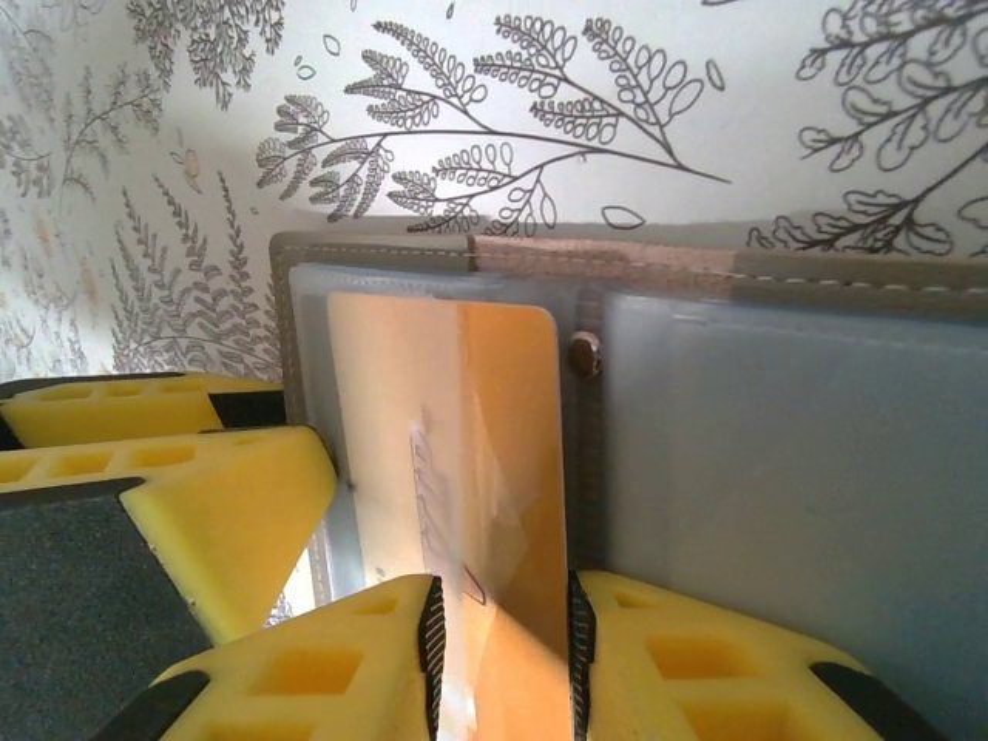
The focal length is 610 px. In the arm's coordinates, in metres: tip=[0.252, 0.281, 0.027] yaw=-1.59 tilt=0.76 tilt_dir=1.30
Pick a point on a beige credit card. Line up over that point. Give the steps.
Beige credit card: at (510, 448)
Where the gripper would land: (512, 595)
Gap right in the image ~ 0.000 m
Gap up in the image ~ 0.025 m
Image right, in the arm's axes = (cos(yaw), sin(yaw)) = (cos(-1.59), sin(-1.59)) = (-0.019, -1.000)
Image up, in the arm's axes = (-sin(yaw), cos(yaw)) = (1.000, -0.019)
Move = gap right * image right + gap up * image up = 0.000 * (-0.019, -1.000) + 0.025 * (1.000, -0.019) = (0.025, 0.000) m
New position = tip + move = (0.252, 0.281) + (0.025, 0.000) = (0.277, 0.281) m
Length of the move = sqrt(0.025**2 + 0.000**2) = 0.025 m
Lined up already (within 0.02 m)? 0.025 >= 0.02, so no
